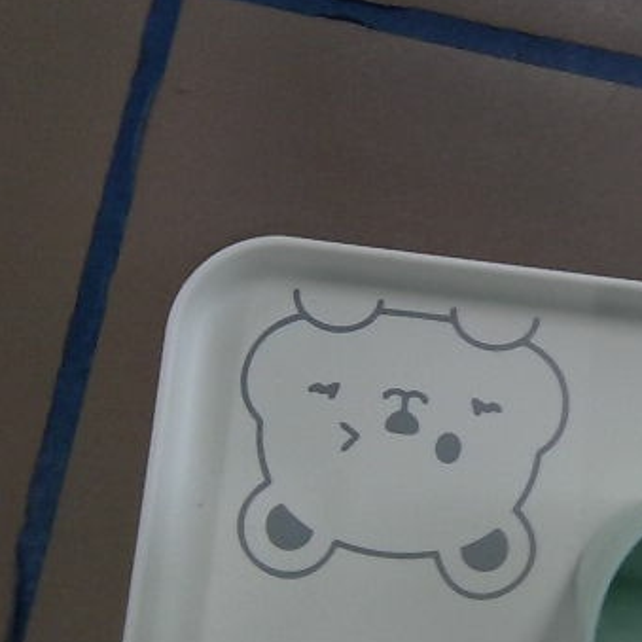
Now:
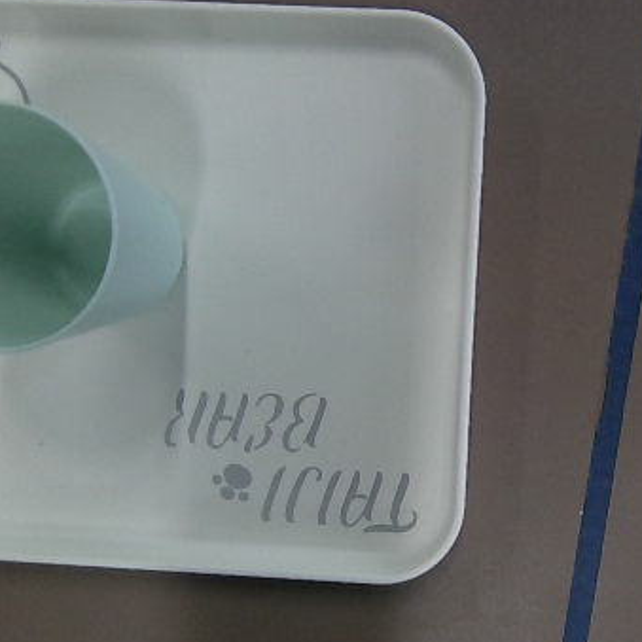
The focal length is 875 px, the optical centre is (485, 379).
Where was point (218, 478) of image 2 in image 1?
out of view
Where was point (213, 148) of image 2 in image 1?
out of view
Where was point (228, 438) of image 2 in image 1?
out of view
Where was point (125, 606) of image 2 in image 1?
out of view
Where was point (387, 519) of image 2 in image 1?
out of view
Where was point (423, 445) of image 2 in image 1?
out of view
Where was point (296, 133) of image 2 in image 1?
out of view
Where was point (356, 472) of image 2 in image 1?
out of view
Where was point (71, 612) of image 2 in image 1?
out of view
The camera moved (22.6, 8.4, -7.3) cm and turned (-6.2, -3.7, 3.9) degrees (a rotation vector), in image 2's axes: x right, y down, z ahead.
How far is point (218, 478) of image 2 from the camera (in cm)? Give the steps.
Same point in image 1: out of view, so can't triangulate
Estimated depth ≈ 35.9 cm
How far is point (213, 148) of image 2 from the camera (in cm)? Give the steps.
Same point in image 1: out of view, so can't triangulate
Estimated depth ≈ 34.9 cm
